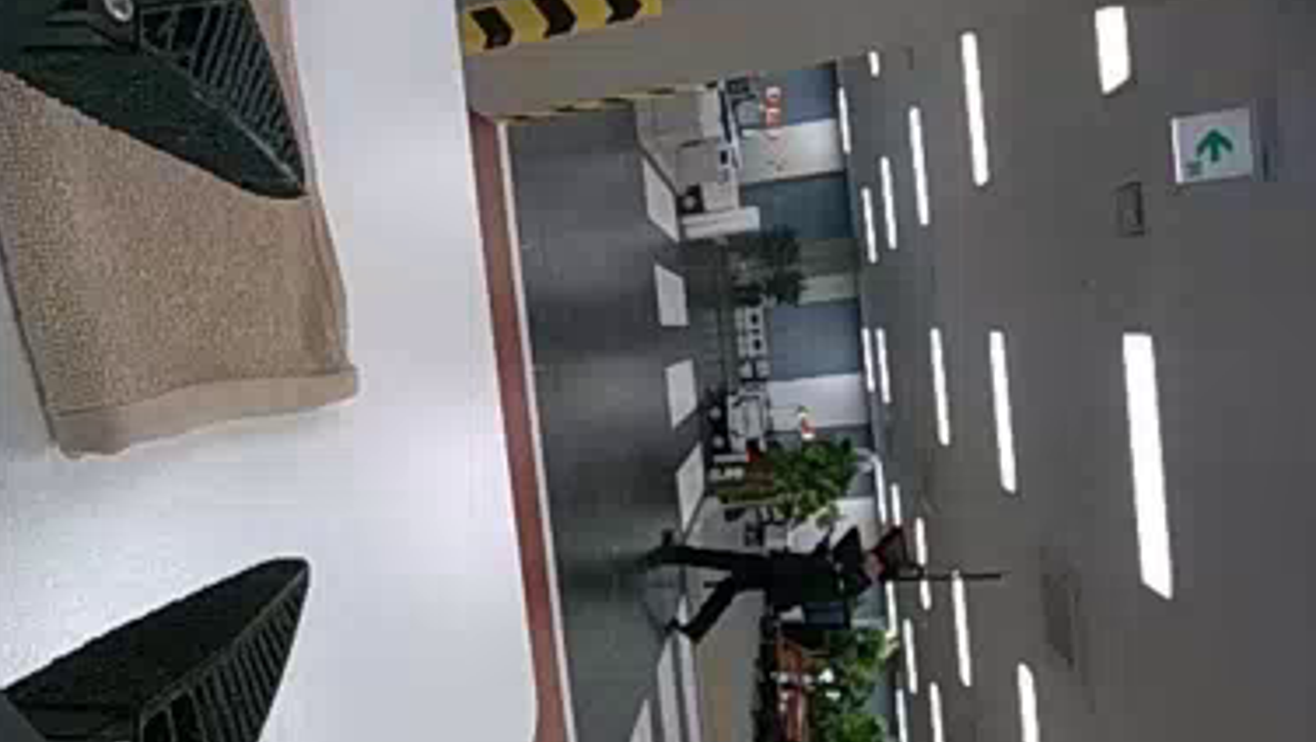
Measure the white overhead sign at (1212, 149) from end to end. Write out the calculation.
True span ≈ 22.5 cm
Edges: (1209, 114), (1216, 180)
Apparent span = √((1216 − 1209)² + (180 − 114)²) = 66 px
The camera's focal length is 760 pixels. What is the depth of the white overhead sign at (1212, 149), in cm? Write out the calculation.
Depth = focal length × true span ÷ apparent span = 760 × 22.5 ÷ 66 = 259.1 cm
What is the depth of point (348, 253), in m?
0.425
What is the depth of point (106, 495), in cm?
26.6
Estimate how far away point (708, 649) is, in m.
7.089
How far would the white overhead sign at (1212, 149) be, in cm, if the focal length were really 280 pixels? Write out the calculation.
Depth = focal length × true span ÷ apparent span = 280 × 22.5 ÷ 66 = 95.5 cm
